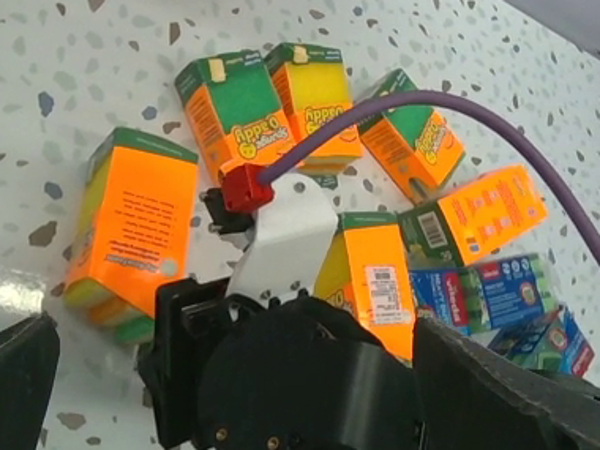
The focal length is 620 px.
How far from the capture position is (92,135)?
0.499 meters

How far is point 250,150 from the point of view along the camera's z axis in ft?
1.719

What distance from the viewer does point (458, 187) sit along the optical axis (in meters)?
0.670

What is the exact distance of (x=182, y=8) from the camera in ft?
1.915

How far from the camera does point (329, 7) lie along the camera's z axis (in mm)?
699

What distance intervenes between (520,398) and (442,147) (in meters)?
0.597

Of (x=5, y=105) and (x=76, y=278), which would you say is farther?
(x=5, y=105)

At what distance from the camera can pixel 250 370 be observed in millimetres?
219

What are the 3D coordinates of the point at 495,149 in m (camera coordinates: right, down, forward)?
(0.249, -0.097, 0.802)

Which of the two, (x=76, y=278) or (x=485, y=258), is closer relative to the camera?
(x=76, y=278)

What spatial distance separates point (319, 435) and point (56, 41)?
433mm

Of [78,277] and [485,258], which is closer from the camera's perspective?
[78,277]

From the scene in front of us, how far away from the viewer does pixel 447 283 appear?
0.593 metres

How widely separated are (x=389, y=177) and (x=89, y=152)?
1.071ft

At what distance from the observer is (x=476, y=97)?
0.809 meters

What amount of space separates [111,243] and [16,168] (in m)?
0.118

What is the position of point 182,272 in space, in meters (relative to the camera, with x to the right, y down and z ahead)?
(-0.083, 0.033, 0.431)

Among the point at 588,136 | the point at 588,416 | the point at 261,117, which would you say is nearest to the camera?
the point at 588,416

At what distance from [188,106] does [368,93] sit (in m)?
0.202

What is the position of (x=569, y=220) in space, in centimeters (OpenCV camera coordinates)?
(36.4, -0.7, 85.2)

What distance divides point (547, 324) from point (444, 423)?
58.8cm

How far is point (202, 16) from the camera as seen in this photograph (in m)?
0.595

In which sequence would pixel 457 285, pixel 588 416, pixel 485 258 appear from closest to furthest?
pixel 588 416 → pixel 457 285 → pixel 485 258
